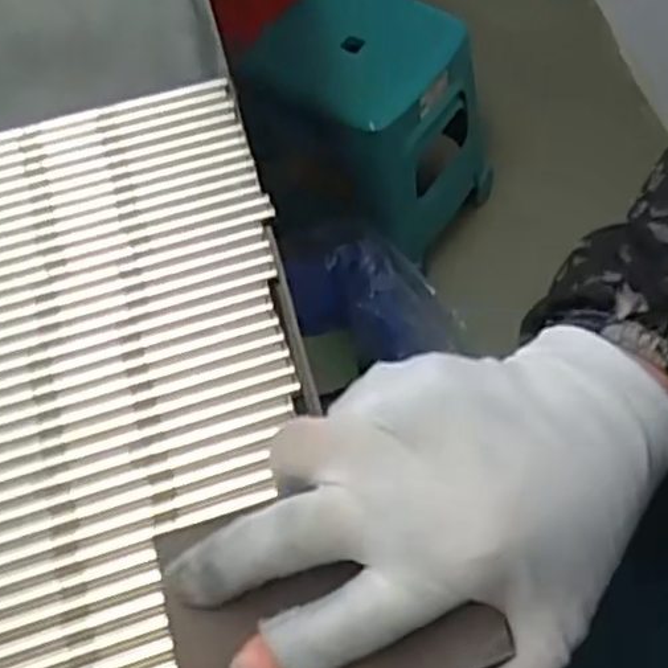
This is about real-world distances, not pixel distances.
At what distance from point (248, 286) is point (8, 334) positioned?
95 mm

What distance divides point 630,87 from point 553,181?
0.714ft

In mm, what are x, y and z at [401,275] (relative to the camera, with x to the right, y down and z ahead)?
(92, -76, 1146)

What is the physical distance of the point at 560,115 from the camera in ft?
4.900

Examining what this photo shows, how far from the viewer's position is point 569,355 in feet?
0.883

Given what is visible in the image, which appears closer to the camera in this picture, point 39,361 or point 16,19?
point 39,361

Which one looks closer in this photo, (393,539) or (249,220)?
(393,539)

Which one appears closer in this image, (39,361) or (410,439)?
(410,439)

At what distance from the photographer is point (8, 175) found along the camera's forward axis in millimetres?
409

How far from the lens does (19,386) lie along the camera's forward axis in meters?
0.347

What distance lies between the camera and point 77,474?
32.1 centimetres

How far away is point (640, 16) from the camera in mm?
1275

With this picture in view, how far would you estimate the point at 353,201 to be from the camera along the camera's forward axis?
112.9 cm

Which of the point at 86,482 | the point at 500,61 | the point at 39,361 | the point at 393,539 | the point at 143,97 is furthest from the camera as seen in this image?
the point at 500,61

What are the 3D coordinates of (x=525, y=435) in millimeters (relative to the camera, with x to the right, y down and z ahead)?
(55, 29, 238)

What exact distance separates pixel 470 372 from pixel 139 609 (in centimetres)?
13.4

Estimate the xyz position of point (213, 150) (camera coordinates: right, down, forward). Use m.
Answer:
(-0.052, -0.081, 0.401)

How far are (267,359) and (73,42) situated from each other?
220 mm

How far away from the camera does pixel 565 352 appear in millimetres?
270

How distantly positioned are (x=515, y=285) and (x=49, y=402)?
4.106 ft

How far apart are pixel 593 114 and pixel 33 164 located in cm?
127.6

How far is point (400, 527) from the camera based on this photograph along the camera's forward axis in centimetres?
22.6

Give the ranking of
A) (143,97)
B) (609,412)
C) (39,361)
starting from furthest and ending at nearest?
(143,97), (39,361), (609,412)
